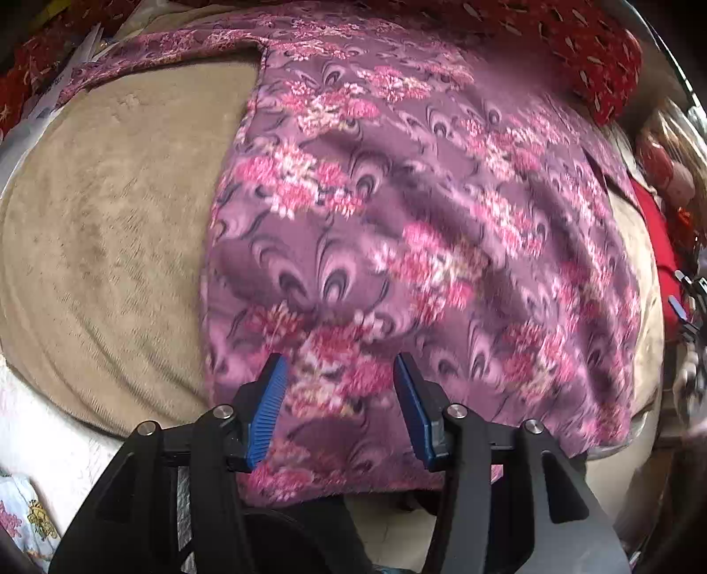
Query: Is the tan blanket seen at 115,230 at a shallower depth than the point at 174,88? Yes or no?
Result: yes
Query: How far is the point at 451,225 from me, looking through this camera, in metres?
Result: 0.165 metres
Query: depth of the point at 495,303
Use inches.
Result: 6.2 inches
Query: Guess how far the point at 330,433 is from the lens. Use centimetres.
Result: 13.6 centimetres
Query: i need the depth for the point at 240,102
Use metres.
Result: 0.201 metres
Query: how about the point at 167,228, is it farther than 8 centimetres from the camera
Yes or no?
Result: yes
